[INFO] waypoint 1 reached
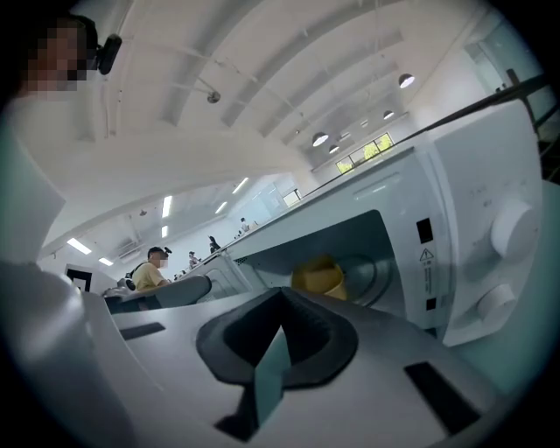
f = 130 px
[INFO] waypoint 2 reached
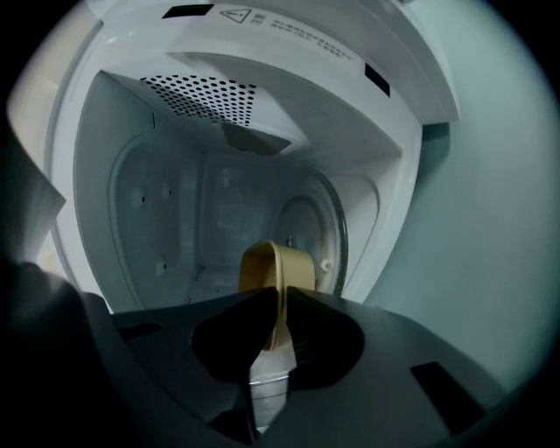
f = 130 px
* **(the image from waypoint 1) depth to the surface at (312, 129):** 444 cm.
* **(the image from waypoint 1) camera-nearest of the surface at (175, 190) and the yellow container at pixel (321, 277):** The yellow container at pixel (321, 277).
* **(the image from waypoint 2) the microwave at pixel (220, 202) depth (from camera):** 27 cm.
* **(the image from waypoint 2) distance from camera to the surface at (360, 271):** 9 cm.
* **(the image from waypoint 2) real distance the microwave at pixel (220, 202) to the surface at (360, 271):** 27 cm.
